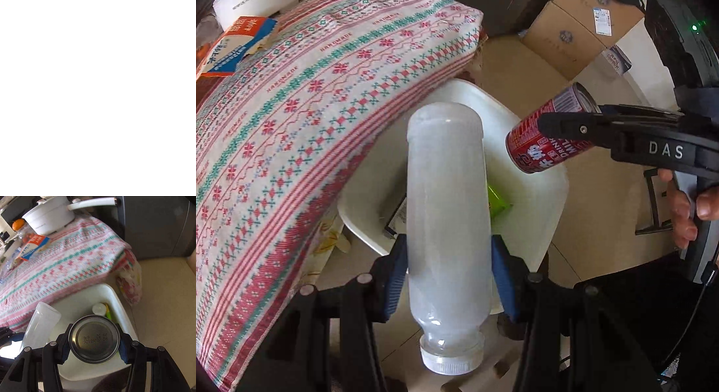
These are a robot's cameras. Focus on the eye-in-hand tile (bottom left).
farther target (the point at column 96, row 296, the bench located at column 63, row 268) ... point at column 96, row 296
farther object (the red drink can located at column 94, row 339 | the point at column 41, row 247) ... point at column 41, row 247
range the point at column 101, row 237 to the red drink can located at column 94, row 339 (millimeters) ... 260
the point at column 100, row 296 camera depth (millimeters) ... 295
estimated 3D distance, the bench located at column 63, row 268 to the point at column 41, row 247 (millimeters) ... 175
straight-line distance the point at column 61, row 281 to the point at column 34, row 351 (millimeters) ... 160
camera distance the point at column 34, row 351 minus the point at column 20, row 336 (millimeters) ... -70
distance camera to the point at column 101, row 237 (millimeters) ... 237
